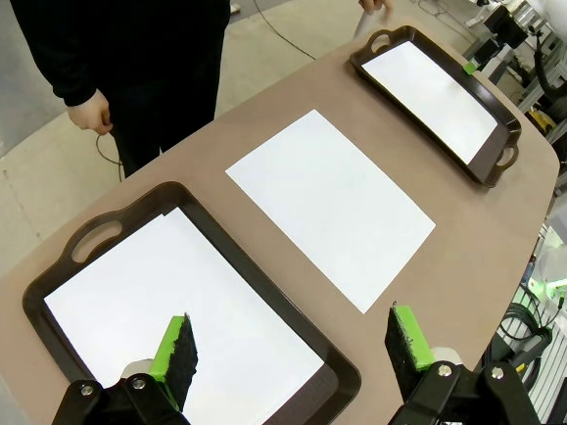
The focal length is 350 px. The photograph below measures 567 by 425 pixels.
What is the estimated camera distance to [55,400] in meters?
0.35

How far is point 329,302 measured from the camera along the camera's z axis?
0.48 metres

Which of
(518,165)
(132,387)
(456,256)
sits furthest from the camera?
(518,165)

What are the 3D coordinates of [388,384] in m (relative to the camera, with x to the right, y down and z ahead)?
(0.152, 0.247, 0.452)

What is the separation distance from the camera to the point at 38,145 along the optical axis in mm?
1416

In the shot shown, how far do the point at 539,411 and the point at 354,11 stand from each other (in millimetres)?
2629

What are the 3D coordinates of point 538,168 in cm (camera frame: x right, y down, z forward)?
(62.9, -11.2, 71.0)

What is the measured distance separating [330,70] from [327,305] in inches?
18.32

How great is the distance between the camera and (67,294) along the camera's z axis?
1.349ft

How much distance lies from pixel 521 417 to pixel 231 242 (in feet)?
1.42

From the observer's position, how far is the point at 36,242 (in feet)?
4.11

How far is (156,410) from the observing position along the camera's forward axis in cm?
8.1

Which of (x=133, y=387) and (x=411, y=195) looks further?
(x=411, y=195)

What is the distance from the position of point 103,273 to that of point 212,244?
0.16 meters

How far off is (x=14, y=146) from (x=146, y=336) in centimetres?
160.3

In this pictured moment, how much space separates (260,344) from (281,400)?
0.08 m

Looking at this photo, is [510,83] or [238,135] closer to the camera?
[238,135]

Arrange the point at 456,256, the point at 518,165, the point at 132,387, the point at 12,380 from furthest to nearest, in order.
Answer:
the point at 518,165
the point at 456,256
the point at 12,380
the point at 132,387

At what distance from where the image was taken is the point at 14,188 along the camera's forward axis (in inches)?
51.65

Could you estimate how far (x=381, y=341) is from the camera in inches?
18.69

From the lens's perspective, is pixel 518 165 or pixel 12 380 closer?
pixel 12 380

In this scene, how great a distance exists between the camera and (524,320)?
2.288 feet

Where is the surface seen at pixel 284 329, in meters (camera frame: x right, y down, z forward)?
(0.002, 0.156, 0.454)
